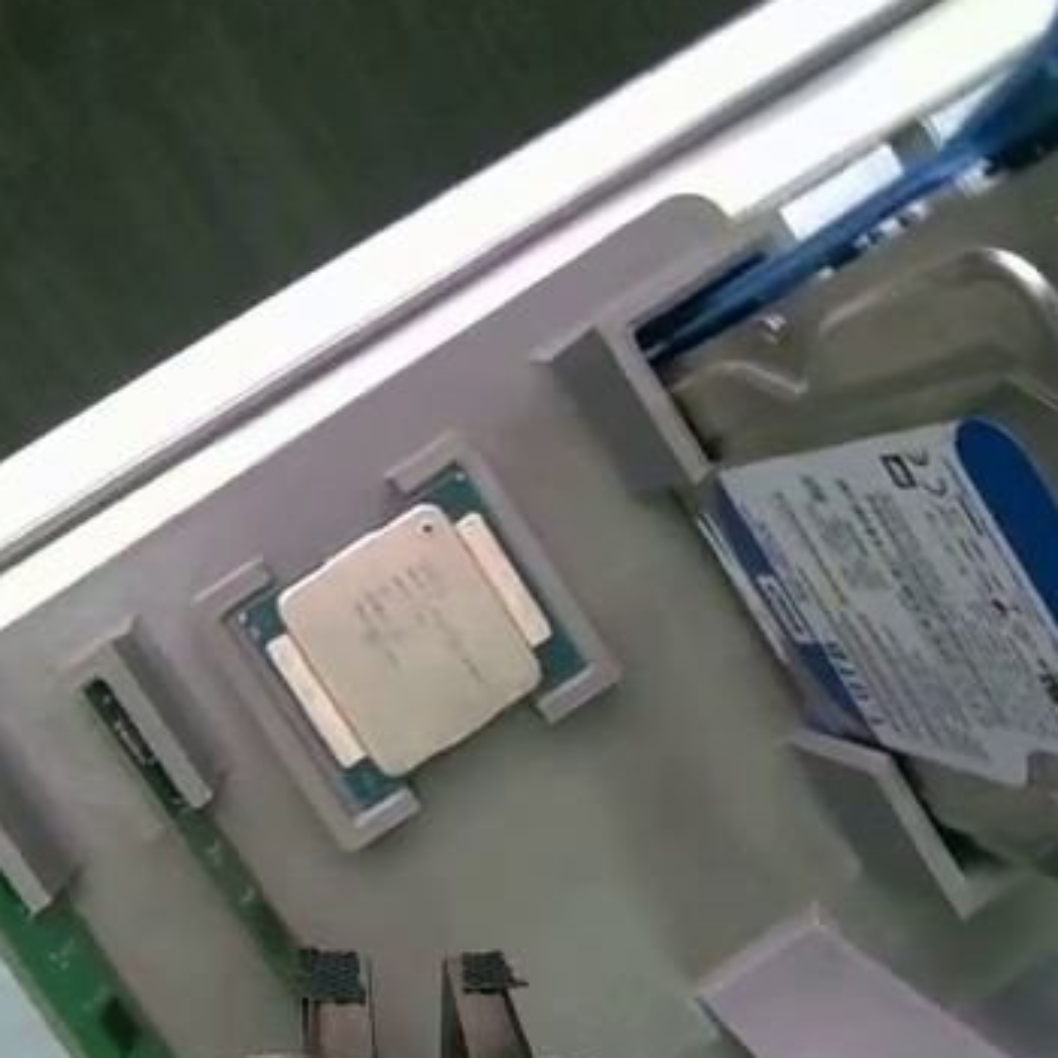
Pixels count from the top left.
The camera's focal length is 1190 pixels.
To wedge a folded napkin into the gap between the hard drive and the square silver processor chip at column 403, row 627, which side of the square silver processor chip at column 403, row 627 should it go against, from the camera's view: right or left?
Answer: right
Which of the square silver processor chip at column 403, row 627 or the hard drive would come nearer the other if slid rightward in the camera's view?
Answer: the square silver processor chip
